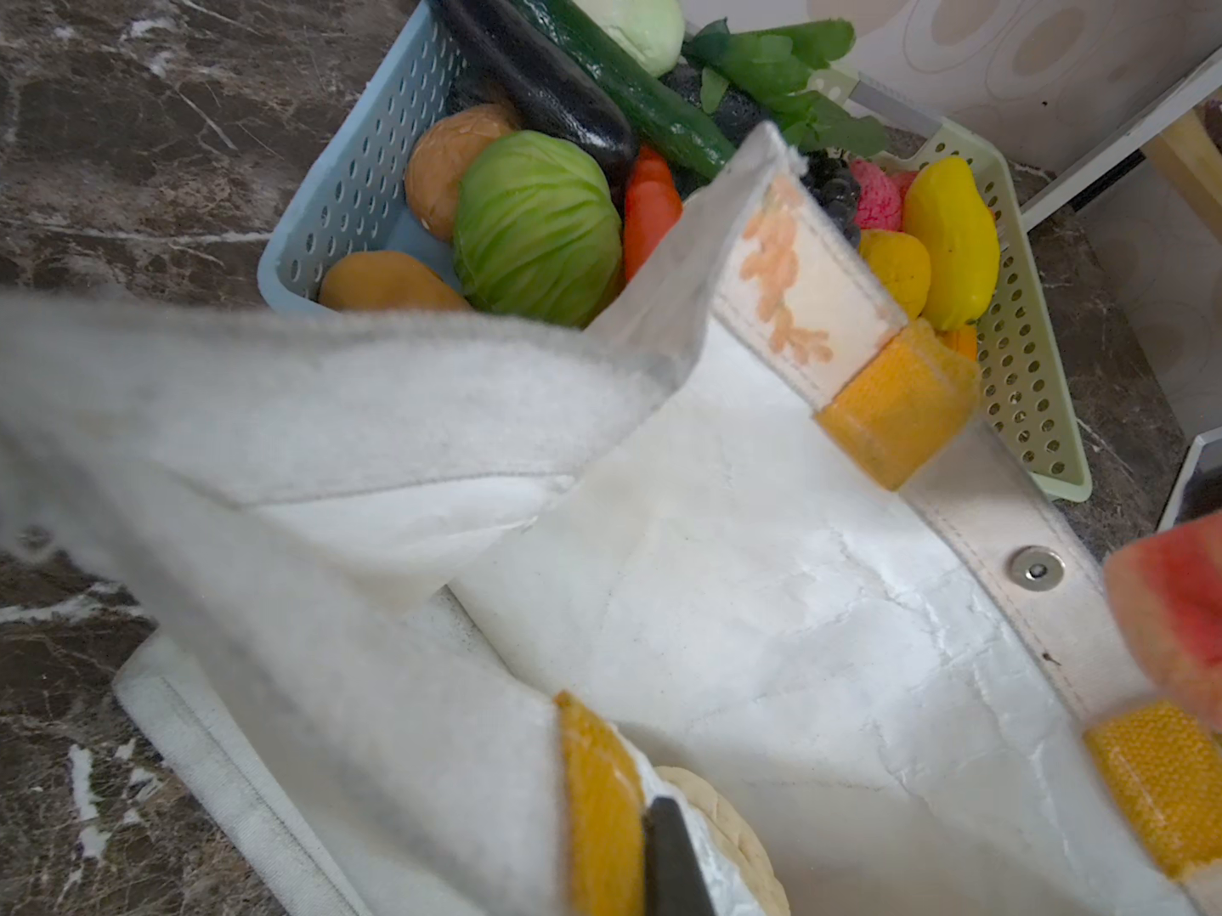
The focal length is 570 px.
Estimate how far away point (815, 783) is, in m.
0.254
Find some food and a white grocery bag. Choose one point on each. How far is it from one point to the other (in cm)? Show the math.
Food: at (536, 221), depth ≈ 25.5 cm
White grocery bag: at (796, 624), depth ≈ 22.8 cm
Offset across the image ≈ 19.6 cm
Depth offset = 25.5 - 22.8 = 2.7 cm
Straight-line distance = √(offset across the image² + depth offset²) = √(19.6² + 2.7²) = 19.8 cm
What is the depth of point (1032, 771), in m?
0.204
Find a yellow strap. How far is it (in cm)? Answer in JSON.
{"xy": [604, 783], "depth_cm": 7.9}
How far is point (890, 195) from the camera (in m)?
0.416
